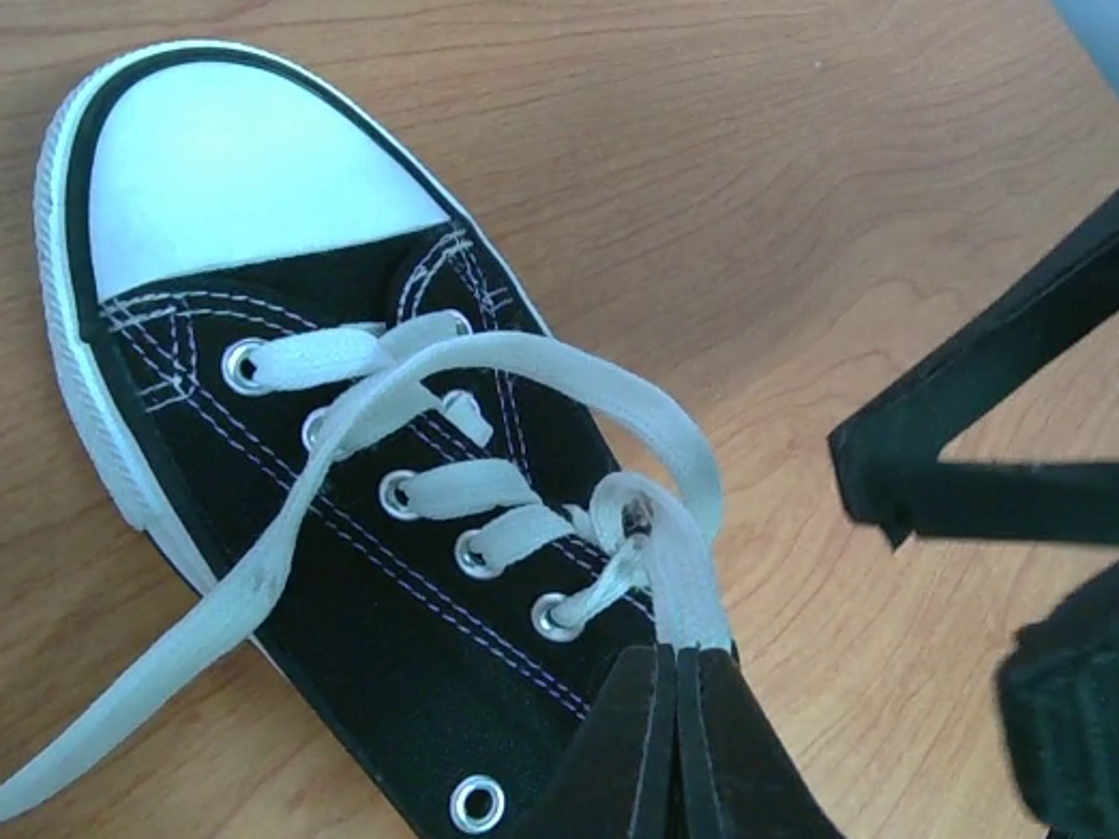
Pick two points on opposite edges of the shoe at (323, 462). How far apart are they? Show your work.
True span ≈ 11.0 cm
Opposite edges: (86, 446), (722, 490)
Apparent span = √((722 − 86)² + (490 − 446)²) = 638 px
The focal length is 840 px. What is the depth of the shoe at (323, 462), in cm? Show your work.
Depth = focal length × true span ÷ apparent span = 840 × 11.0 ÷ 638 = 14.5 cm
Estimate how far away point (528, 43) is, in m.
0.262
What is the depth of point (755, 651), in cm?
22.0
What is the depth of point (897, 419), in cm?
12.1
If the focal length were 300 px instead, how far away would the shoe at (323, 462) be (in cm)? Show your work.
Depth = focal length × true span ÷ apparent span = 300 × 11.0 ÷ 638 = 5.2 cm
